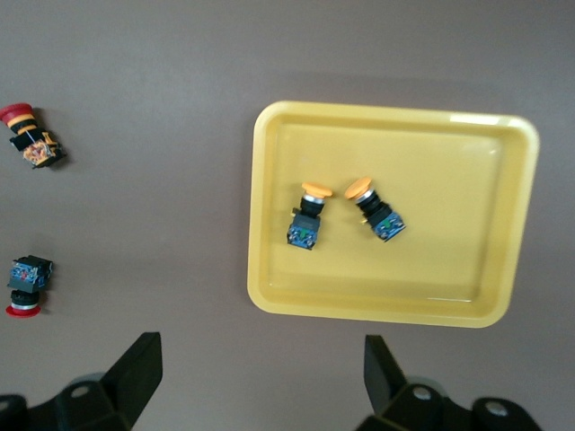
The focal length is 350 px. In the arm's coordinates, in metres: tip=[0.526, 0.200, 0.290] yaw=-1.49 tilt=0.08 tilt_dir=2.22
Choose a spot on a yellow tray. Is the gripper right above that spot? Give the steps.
Yellow tray: at (454, 171)
Where the gripper would land: (292, 231)
Error right in the picture ≈ 0.201 m
Error up in the picture ≈ 0.072 m
Picture right, in the arm's axes = (cos(yaw), sin(yaw)) = (cos(-1.49), sin(-1.49)) = (0.081, -0.997)
Picture up, in the arm's axes = (-sin(yaw), cos(yaw)) = (0.997, 0.081)
Move = error right * picture right + error up * picture up = 0.201 * (0.081, -0.997) + 0.072 * (0.997, 0.081) = (0.088, -0.195) m
New position = tip + move = (0.526, 0.200) + (0.088, -0.195) = (0.614, 0.005) m
Distance to move = sqrt(0.088^2 + (-0.195)^2) = 0.214 m
Lined up (within 0.02 m)? 0.214 >= 0.02, so no
